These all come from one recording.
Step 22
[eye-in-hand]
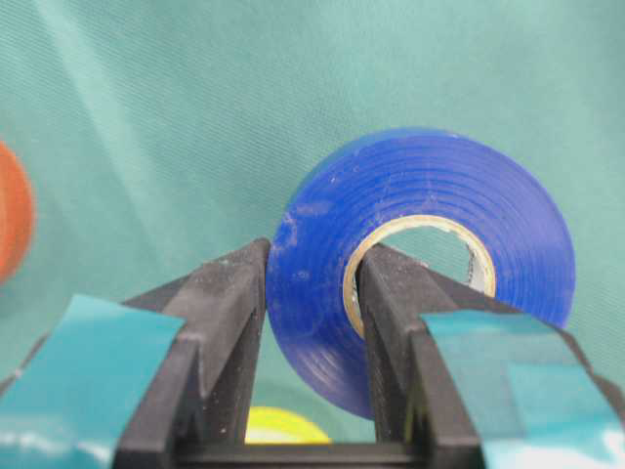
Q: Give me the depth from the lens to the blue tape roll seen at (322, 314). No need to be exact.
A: approximately 14 centimeters
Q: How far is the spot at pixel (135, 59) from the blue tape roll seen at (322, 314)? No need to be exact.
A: approximately 14 centimeters
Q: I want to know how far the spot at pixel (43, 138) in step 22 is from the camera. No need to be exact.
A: approximately 24 centimeters
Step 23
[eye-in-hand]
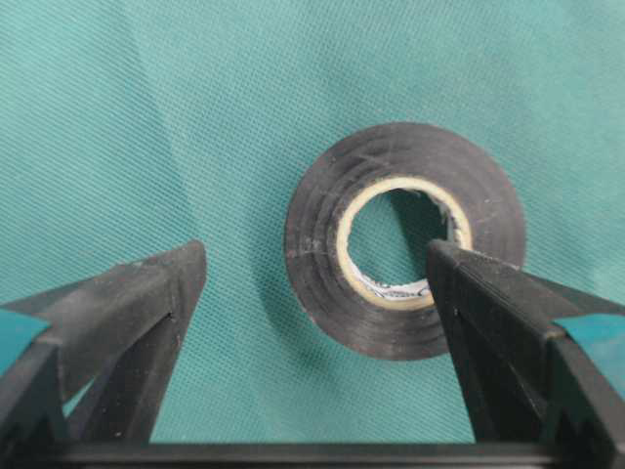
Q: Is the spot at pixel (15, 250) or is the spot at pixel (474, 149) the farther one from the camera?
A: the spot at pixel (15, 250)
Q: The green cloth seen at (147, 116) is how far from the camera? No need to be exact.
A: approximately 19 centimeters
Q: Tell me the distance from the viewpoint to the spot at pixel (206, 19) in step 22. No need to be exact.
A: approximately 23 centimeters
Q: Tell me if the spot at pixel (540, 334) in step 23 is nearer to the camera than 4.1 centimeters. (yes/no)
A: no
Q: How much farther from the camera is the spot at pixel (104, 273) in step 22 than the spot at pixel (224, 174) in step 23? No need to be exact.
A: 5 centimeters
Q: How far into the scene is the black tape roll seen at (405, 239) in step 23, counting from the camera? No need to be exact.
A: approximately 19 centimeters
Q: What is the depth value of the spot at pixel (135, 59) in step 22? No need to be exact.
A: approximately 23 centimeters
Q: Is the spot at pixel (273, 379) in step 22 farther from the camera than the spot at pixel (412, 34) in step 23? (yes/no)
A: yes
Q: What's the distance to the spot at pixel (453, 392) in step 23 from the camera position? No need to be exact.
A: approximately 20 centimeters
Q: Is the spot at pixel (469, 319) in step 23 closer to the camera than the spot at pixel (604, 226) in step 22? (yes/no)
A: yes
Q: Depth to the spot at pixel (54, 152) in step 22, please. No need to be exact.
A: approximately 24 centimeters
